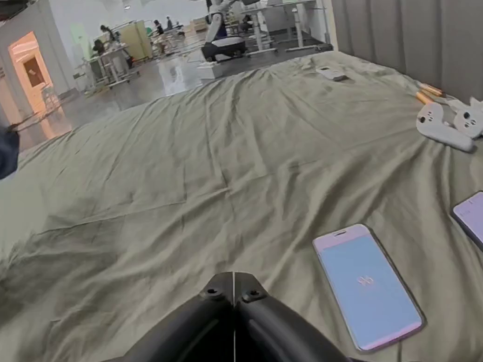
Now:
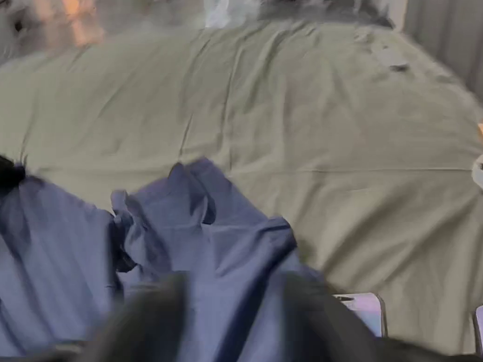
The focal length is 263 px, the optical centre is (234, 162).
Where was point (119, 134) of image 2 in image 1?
[129, 187]
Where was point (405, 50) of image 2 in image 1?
[343, 63]
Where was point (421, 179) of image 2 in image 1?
[374, 147]
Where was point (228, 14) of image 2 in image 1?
[185, 83]
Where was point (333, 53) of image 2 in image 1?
[284, 85]
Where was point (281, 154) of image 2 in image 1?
[262, 164]
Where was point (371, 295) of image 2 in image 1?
[358, 225]
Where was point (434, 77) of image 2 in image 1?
[371, 75]
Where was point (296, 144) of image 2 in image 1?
[271, 155]
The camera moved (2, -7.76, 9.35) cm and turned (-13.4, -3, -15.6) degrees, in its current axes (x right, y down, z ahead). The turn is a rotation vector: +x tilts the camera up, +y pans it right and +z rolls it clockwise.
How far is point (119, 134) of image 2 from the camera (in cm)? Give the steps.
In image 1: (129, 187)
Lens distortion: too large to triangulate
Depth ≈ 43.2 cm
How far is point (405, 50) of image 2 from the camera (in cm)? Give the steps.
In image 1: (343, 63)
Lens distortion: too large to triangulate
Depth ≈ 65.9 cm
